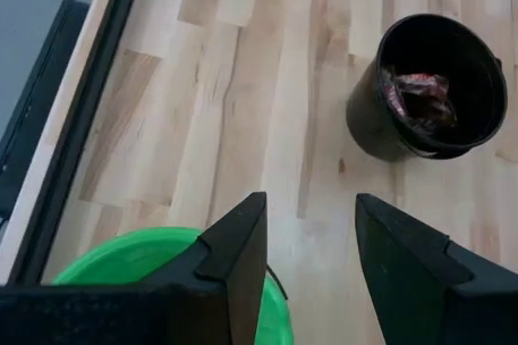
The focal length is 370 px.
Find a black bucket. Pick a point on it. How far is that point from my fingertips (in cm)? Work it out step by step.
Where the fingertips would meet: at (313, 208), depth: about 11.0 cm
Black bucket: at (429, 44), depth: about 41.3 cm
Forward = object depth - fingertip depth = 41.3 - 11.0 = 30.3 cm
Right of the fingertips: about 15.8 cm
Down from the fingertips: about -13.1 cm
Total distance = sqrt(forward^2 + right^2 + down^2) = sqrt(30.3^2 + 15.8^2 + (-13.1)^2) = 36.6 cm
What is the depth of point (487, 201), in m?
0.464
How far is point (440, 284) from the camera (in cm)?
6.1
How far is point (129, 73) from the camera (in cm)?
40.6
